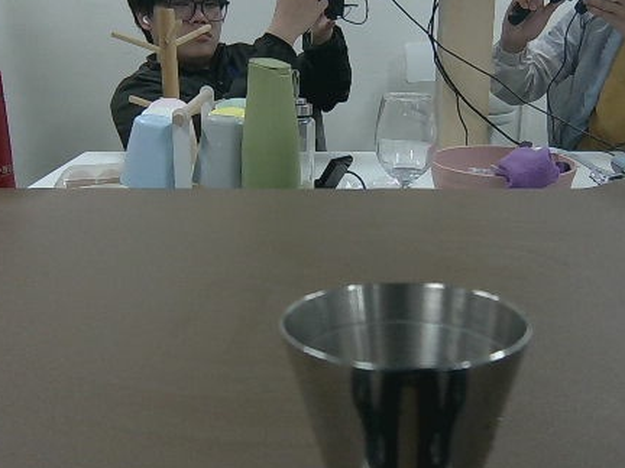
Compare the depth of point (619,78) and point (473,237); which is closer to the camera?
Point (473,237)
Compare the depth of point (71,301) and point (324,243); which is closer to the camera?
Point (71,301)
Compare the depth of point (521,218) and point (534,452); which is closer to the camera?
Point (534,452)
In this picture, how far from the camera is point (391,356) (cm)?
About 19.3cm
